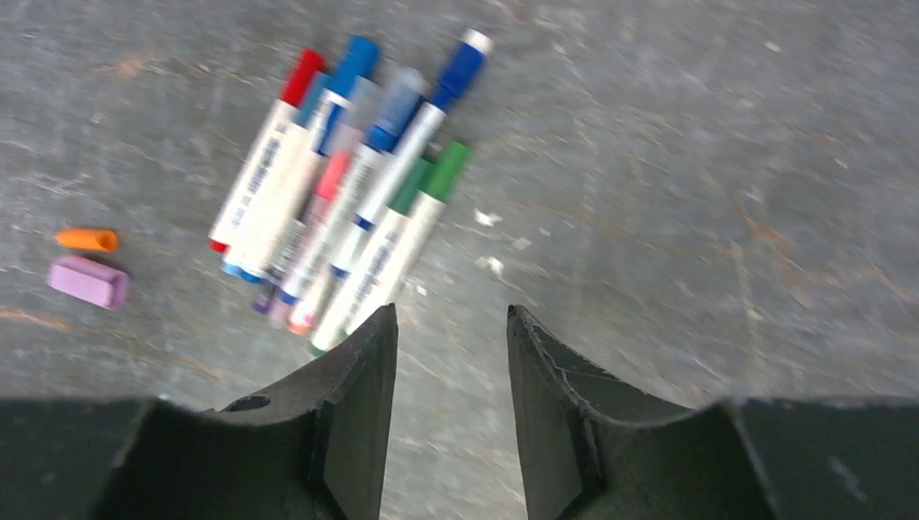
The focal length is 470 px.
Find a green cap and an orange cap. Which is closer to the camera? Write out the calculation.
Green cap: pixel (454, 156), depth ≈ 23.6 cm
Orange cap: pixel (81, 238), depth ≈ 27.9 cm
Compare the depths: 23.6 < 27.9
Closer: green cap
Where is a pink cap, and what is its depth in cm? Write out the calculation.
Location: (85, 278)
Opposite edges: (82, 299), (95, 262)
Apparent span = sqrt((95 - 82)^2 + (299 - 262)^2) = 39 px
Real span ≈ 2.3 cm
Distance from the camera = focal length * real span / apparent span = 470 * 2.3 / 39 = 27.7 cm
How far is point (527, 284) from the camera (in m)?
0.243
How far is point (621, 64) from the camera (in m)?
0.228
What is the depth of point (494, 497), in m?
0.255
